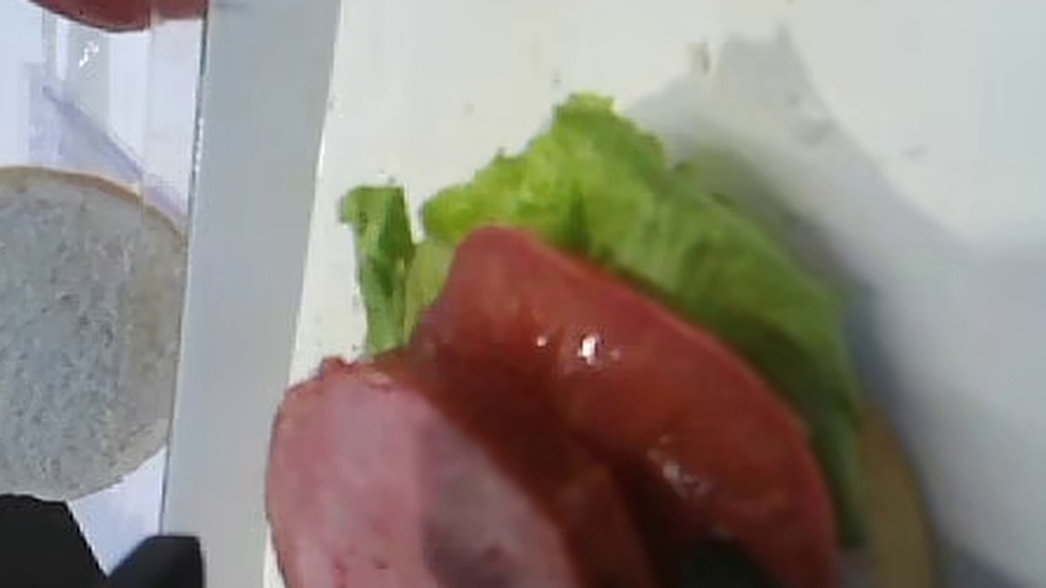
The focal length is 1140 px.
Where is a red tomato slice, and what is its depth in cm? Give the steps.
Position in the image: (689, 426)
Edge pixels: (459, 247), (833, 581)
Size in pixels = sqrt((833 - 459)^2 + (581 - 247)^2) = 501 px
True size ≈ 5.4 cm
Depth = focal length * true size / size in pixels = 1140 * 5.4 / 501 = 12.3 cm
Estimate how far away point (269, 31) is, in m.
0.226
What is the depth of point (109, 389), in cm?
28.3
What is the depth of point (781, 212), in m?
0.143
